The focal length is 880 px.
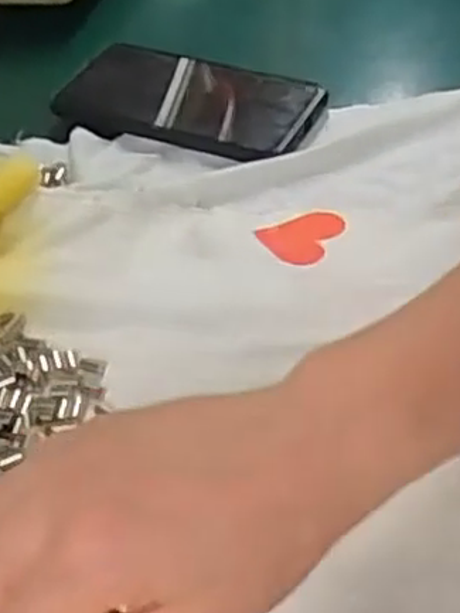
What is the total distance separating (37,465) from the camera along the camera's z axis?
28.5 centimetres

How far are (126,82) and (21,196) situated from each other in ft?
0.424

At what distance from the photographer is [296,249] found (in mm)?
456

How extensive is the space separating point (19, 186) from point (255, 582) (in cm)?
30.1

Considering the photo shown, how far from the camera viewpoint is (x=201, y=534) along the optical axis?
25.1 centimetres

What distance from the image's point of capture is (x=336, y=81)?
621 mm

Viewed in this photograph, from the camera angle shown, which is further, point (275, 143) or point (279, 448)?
point (275, 143)

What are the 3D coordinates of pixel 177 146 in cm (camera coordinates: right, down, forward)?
(-3.1, -9.6, 53.1)

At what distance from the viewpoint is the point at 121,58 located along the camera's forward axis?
58.6 cm

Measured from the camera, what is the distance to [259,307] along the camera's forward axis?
1.390 feet

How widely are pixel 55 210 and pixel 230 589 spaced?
28.4 cm

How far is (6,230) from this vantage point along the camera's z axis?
48.2cm

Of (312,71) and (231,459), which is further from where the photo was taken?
(312,71)

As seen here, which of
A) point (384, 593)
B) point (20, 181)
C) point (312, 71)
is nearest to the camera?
point (384, 593)

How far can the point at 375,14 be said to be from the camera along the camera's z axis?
0.640 meters

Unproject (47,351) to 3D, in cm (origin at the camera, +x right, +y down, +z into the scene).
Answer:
(-8.2, 2.0, 42.3)

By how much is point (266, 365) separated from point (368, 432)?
13.5 cm

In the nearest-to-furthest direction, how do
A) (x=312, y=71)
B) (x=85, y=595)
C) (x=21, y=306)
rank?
(x=85, y=595) → (x=21, y=306) → (x=312, y=71)

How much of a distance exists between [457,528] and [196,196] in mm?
237

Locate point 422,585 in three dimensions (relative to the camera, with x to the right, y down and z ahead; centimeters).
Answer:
(6.8, 9.8, 31.5)

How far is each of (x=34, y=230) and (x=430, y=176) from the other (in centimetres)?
21.4

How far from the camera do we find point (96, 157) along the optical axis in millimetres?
539

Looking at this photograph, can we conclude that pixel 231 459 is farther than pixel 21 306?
No
